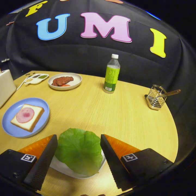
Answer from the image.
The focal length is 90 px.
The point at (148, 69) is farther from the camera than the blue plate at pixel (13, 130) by 41.3 cm.
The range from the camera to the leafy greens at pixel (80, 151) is 17.4 cm.
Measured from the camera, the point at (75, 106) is 34.0 cm away.
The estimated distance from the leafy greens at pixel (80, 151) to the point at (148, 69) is 72.5 cm.
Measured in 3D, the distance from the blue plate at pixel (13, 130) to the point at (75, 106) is 26.3 cm.
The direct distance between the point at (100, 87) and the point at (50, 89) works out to 27.4 cm.
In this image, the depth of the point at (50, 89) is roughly 42.4 cm.
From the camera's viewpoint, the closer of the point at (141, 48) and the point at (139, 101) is the point at (139, 101).
